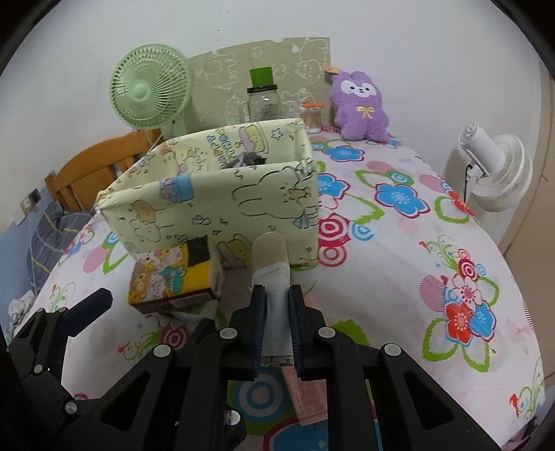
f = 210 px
> From the spot at x=99, y=295, how far is the spot at x=422, y=319 (metres)?
My estimate is 0.256 meters.
> From the spot at x=329, y=70, how far is the spot at x=416, y=338 (metres)?
My estimate is 0.605 meters.
> From the spot at x=197, y=127, how far is the spot at x=301, y=79 (metres)?
My estimate is 0.353 meters.
> which is nearer, the spot at x=329, y=70 or the spot at x=416, y=338
Looks like the spot at x=416, y=338.
> How do the spot at x=99, y=295 and the spot at x=301, y=79 compare, which is closer to the camera?
The spot at x=99, y=295 is nearer the lens.
